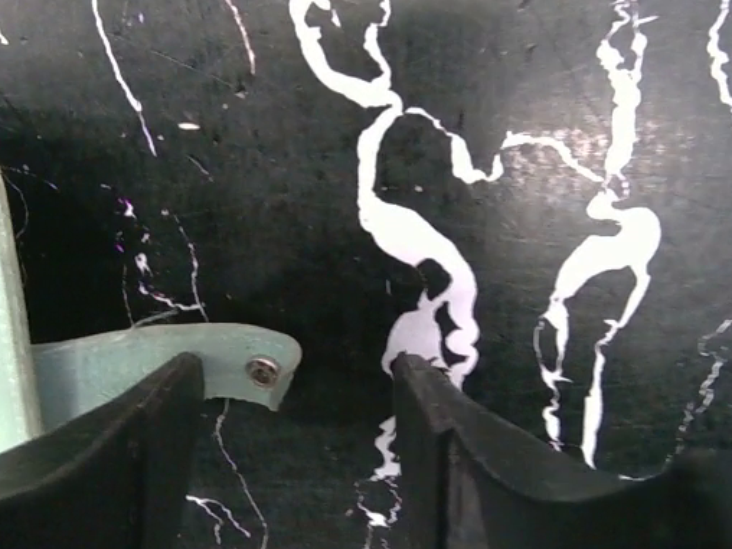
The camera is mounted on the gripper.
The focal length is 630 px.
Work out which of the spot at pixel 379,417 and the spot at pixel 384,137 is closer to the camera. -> the spot at pixel 384,137
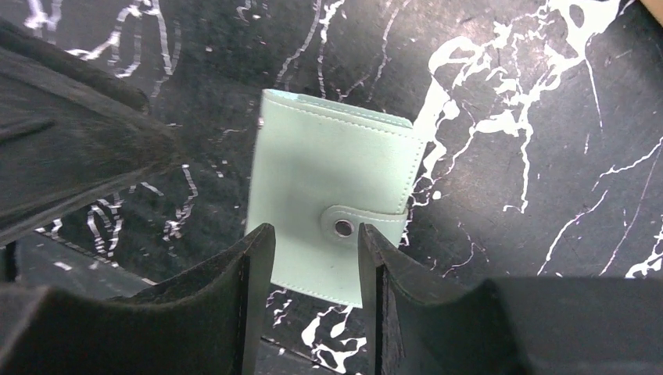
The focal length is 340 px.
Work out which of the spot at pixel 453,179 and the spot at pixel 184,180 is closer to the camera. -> the spot at pixel 453,179
